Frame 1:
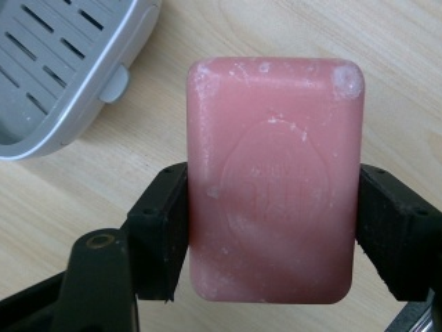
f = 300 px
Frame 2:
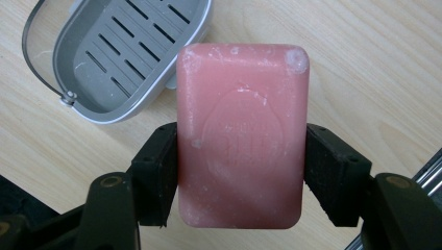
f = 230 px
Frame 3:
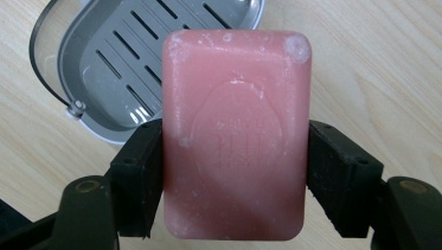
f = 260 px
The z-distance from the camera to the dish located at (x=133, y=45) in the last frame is one hundred fifty millimetres.
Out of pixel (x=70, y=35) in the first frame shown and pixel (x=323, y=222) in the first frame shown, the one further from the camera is pixel (x=70, y=35) in the first frame shown.
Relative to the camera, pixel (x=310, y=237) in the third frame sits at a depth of two hundred fifteen millimetres.
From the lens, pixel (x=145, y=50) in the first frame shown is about one hundred eighty-six millimetres away.
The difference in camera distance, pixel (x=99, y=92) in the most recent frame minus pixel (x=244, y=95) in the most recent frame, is seventy-two millimetres.
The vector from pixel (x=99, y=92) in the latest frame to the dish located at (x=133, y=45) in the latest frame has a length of thirty-six millimetres.
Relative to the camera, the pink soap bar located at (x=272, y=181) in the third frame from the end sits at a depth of eighty-three millimetres.
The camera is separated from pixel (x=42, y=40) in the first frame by one hundred fifty-five millimetres.
